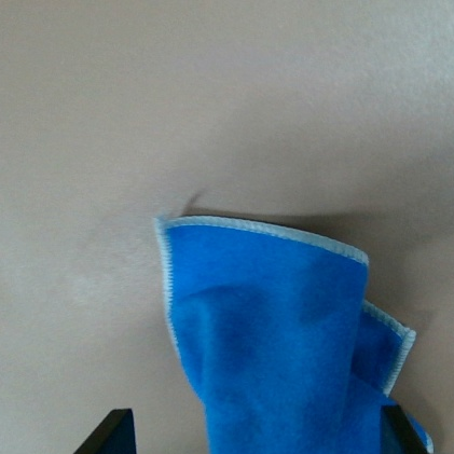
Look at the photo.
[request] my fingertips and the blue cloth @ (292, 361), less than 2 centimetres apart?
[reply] No
